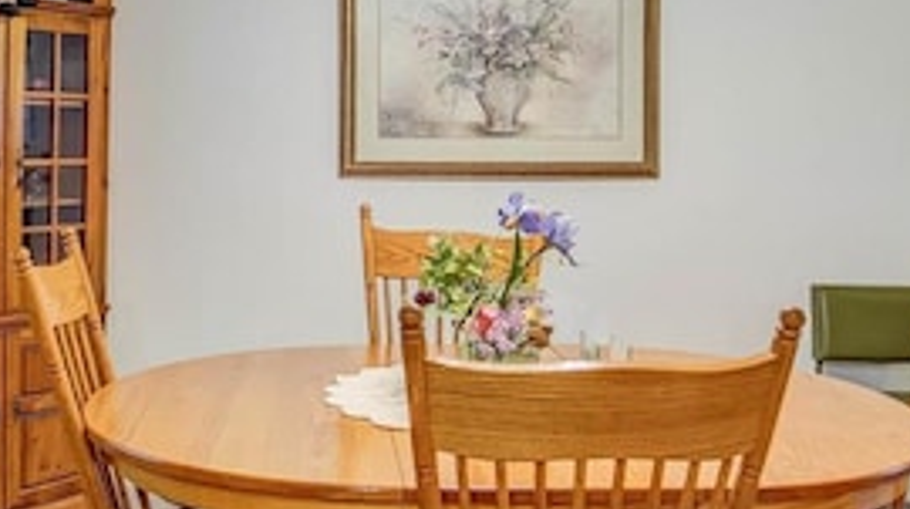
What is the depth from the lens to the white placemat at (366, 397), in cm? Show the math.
Opposite edges: (324, 397), (407, 397)
Real span across the line of sight ≈ 16.0 cm
Apparent span = 407 - 324 = 83 px
Focal length ≈ 1210 px
Distance from the camera = focal length × real span / apparent span = 1210 × 16.0 / 83 = 233.3 cm
